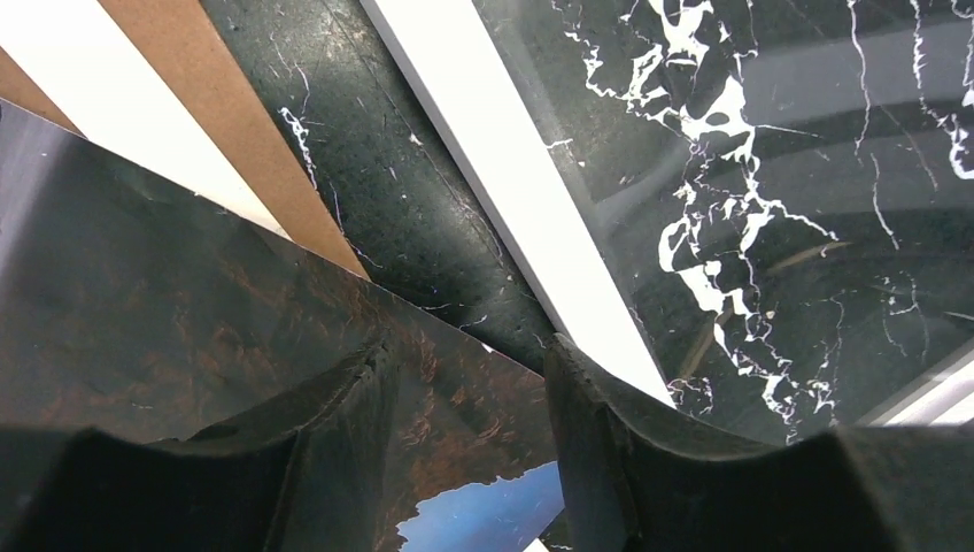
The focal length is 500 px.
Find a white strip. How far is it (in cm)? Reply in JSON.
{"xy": [66, 43], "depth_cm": 12.4}
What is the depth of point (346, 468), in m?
0.089
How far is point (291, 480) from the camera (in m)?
0.063
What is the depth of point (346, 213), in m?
0.159
